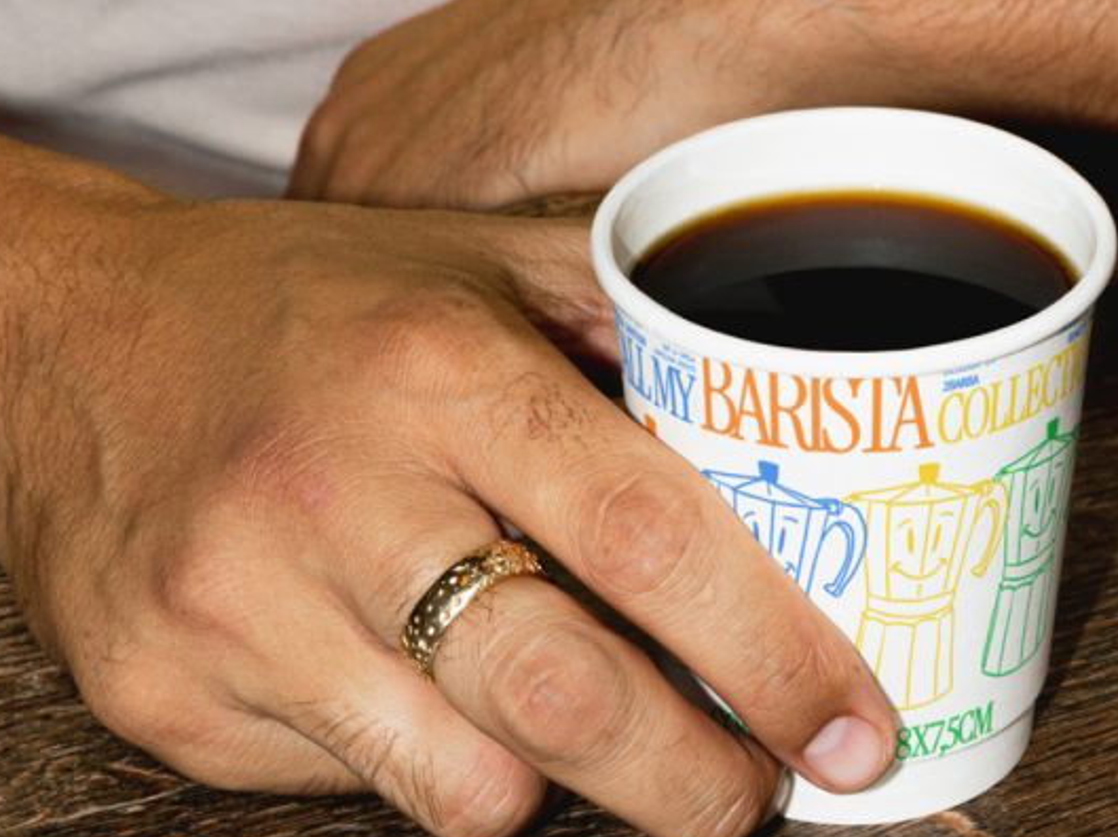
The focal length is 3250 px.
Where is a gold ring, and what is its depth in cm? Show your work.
Location: (461, 594)
Endpoints: (404, 647), (520, 542)
Span in the image = √((520 − 404)² + (647 − 542)²) = 156 px
Real span ≈ 2.4 cm
Depth = focal length × real span / span in the image = 3250 × 2.4 / 156 = 50.0 cm
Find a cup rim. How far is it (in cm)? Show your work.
Location: (871, 358)
Endpoints: (592, 256), (1112, 265)
Span in the image = √((1112 − 592)² + (265 − 256)²) = 520 px
Real span ≈ 7.4 cm
Depth = focal length × real span / span in the image = 3250 × 7.4 / 520 = 46.2 cm
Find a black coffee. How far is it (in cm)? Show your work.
Location: (852, 269)
Endpoints: (632, 273), (1076, 277)
Span in the image = √((1076 − 632)² + (277 − 273)²) = 444 px
Real span ≈ 6.9 cm
Depth = focal length × real span / span in the image = 3250 × 6.9 / 444 = 50.5 cm
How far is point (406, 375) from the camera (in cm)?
50.5
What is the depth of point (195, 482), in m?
0.519
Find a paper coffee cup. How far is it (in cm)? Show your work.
Location: (884, 432)
Endpoints: (795, 115), (985, 787)
Span in the image = √((985 − 795)² + (787 − 115)²) = 698 px
Real span ≈ 10.3 cm
Depth = focal length × real span / span in the image = 3250 × 10.3 / 698 = 48.0 cm
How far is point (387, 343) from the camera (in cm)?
51.1
